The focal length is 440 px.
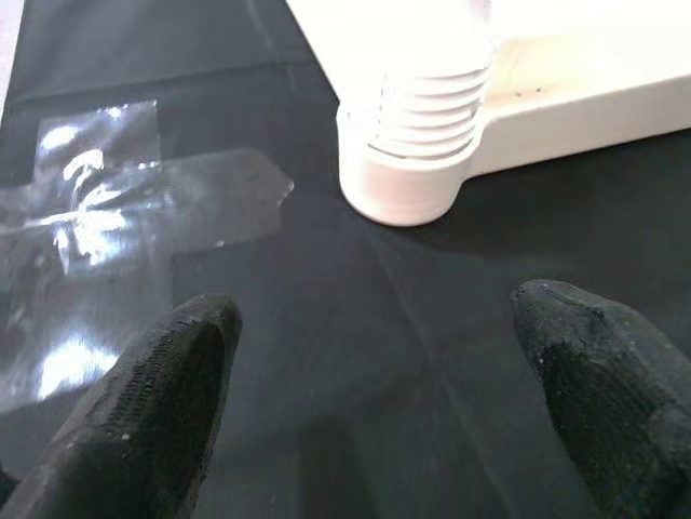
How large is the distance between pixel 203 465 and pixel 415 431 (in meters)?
0.101

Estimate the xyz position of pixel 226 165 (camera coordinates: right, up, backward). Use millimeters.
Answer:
(-65, 49, -231)

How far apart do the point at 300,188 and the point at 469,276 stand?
0.309 ft

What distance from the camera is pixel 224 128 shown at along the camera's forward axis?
0.247m

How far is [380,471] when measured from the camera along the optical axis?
15.0cm

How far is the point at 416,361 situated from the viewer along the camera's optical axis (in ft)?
0.575

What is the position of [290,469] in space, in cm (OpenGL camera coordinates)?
(-2.0, -7.2, -14.9)

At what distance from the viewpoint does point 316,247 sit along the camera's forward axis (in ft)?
0.675

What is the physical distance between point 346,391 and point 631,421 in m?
0.115

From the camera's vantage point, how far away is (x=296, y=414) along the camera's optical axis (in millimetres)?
160

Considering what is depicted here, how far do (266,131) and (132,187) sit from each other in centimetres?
7.7

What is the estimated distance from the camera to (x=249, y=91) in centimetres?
26.7

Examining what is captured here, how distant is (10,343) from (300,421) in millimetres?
119

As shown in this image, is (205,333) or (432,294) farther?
(432,294)

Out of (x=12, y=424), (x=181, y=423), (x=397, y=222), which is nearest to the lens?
(x=181, y=423)

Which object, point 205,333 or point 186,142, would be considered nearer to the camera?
point 205,333

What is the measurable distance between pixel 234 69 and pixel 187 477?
266 mm

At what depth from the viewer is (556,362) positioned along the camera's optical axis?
3.04 inches

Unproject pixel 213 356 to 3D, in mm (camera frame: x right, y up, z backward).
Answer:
(-25, -18, -80)

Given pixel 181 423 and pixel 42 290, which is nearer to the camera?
pixel 181 423

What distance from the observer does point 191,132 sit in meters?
0.244

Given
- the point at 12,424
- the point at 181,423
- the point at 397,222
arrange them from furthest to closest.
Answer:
1. the point at 397,222
2. the point at 12,424
3. the point at 181,423

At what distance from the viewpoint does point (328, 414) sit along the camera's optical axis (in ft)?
0.529
